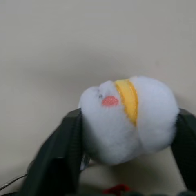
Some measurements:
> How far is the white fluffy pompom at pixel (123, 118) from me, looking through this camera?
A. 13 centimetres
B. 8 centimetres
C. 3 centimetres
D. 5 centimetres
B
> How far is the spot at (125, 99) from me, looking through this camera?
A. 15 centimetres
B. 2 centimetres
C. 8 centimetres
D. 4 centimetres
C
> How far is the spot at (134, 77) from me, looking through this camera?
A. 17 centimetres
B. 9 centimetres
B
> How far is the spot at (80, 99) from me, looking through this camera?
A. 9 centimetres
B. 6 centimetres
A
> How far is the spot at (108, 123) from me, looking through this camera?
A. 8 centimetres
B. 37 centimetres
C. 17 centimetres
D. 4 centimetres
A
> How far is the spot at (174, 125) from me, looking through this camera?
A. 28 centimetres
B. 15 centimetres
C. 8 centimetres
C
